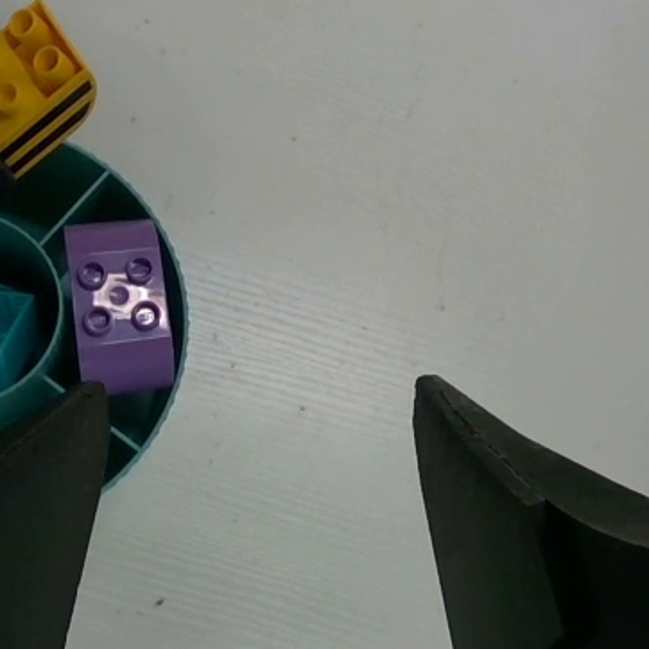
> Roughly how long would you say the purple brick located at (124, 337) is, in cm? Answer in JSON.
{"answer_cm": 6.0}
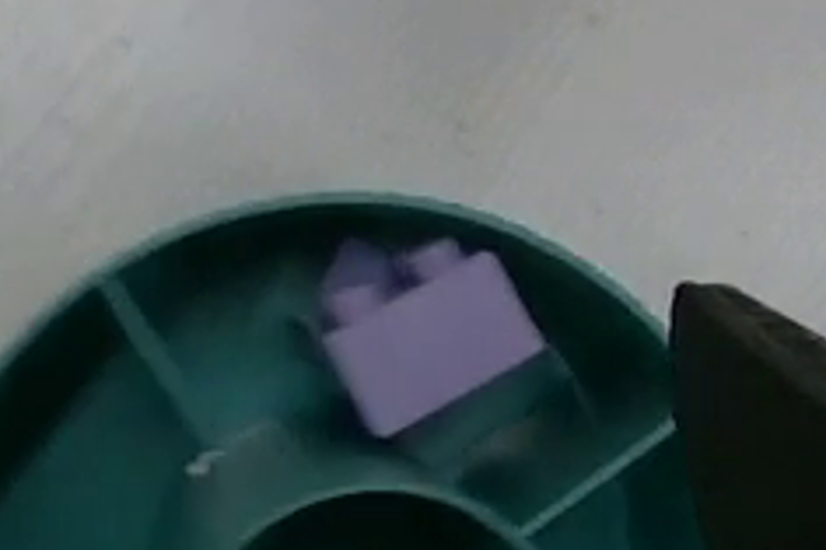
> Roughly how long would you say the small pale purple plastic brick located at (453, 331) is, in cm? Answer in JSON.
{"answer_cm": 3.2}
